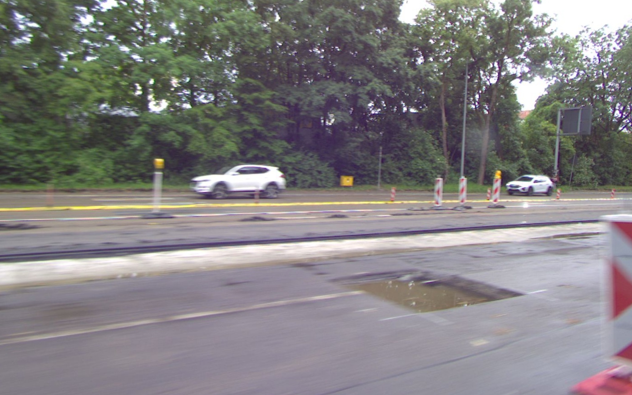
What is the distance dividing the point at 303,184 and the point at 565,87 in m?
37.8

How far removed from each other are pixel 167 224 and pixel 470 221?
335 inches

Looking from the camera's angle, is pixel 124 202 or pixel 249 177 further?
pixel 249 177

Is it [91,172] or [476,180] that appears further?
[476,180]

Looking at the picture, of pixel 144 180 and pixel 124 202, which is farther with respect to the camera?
pixel 144 180

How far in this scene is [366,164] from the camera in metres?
32.3

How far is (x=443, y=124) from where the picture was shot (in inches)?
1391

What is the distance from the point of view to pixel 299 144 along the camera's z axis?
2860cm

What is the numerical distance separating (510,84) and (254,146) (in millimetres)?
28673

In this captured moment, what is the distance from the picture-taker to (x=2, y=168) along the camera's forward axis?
19924 mm

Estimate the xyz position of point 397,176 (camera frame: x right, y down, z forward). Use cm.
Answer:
(601, -150, 3318)

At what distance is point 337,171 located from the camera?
32.1m

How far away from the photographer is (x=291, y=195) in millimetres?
22412

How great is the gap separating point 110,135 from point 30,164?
748cm

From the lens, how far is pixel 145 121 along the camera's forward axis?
2311cm

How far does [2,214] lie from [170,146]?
16465mm

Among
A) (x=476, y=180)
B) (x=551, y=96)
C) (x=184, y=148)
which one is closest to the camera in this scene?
(x=184, y=148)

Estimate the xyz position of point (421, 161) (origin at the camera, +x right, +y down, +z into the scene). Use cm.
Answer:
(789, -263, 3361)

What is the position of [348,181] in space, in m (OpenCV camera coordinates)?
(2.21, -1.02, 30.22)

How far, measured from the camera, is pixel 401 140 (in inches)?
1356

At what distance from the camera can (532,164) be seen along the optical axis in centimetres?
4145

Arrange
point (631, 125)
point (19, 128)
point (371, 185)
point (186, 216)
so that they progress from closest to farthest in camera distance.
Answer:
1. point (186, 216)
2. point (19, 128)
3. point (371, 185)
4. point (631, 125)

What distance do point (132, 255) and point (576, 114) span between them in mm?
42310
